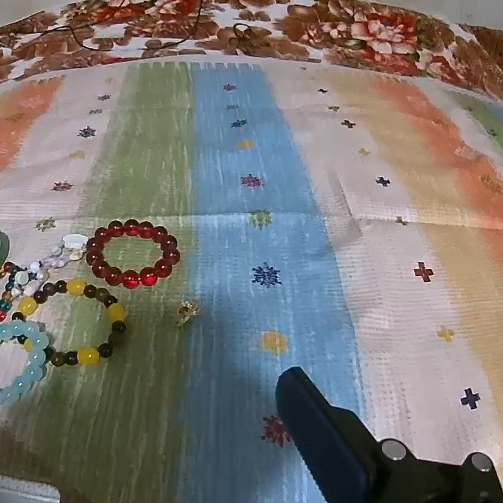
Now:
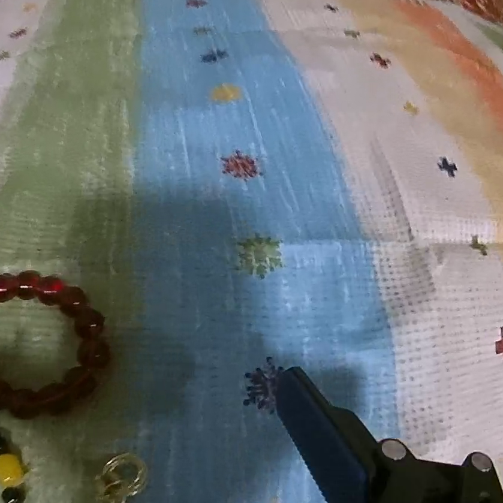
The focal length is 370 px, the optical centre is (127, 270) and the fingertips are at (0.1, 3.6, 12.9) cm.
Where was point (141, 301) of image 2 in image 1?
[196, 237]
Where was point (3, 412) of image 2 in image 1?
[115, 286]
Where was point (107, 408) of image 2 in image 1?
[179, 280]
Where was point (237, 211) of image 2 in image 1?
[248, 200]
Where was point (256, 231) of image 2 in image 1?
[258, 208]
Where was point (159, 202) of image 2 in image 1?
[206, 196]
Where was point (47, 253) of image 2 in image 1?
[143, 215]
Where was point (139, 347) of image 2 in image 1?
[195, 255]
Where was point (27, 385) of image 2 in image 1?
[131, 269]
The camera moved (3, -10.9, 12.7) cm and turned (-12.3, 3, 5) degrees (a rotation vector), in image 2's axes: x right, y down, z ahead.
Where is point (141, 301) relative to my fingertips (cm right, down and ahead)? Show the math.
Same point in image 1: (196, 237)
Lens distortion: small
Without the rotation = (196, 237) rotated by (12.3, -3, -5) degrees = (172, 149)
Disparity in y = 149 - 301 = -152 px
Pixels from centre = 149 - 270 = -121 px
Depth = (focal length * move down - pixels from centre * move ahead) / disparity = (370 * (-10.9) - (-121) * 12.7) / (-152) = (-4033 - (-1536.7)) / (-152) = -2496.3 / (-152) = 16.4 cm
Right of the camera = (x - centre x) * depth / focal length = (141 - 127) * 16.4 / 370 = 0.6 cm
Down from the camera = (y - centre y) * depth / focal length = (301 - 270) * 16.4 / 370 = 1.4 cm
Offset = (right, down, depth) - fingertips = (0.6, 1.4, 16.4) - (0.1, 3.6, 12.9) = (0.5, -2.2, 3.5) cm
Would the fingertips close on that exact spot? no
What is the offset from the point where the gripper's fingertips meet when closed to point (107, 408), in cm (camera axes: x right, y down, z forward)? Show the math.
Same point in image 1: (179, 280)
Lens distortion: small
Without the rotation = (179, 280) rotated by (12.3, -3, -5) degrees = (157, 196)
Disparity in y = 196 - 408 = -212 px
Pixels from centre = 196 - 270 = -74 px
Depth = (focal length * move down - pixels from centre * move ahead) / disparity = (370 * (-10.9) - (-74) * 12.7) / (-212) = (-4033 - (-939.8)) / (-212) = -3093.2 / (-212) = 14.6 cm
Right of the camera ≈ -0.8 cm
Down from the camera ≈ 5.8 cm
Offset = (right, down, depth) - fingertips = (-0.8, 5.8, 14.6) - (0.1, 3.6, 12.9) = (-0.9, 2.2, 1.7) cm
Would the fingertips close on that exact spot? no
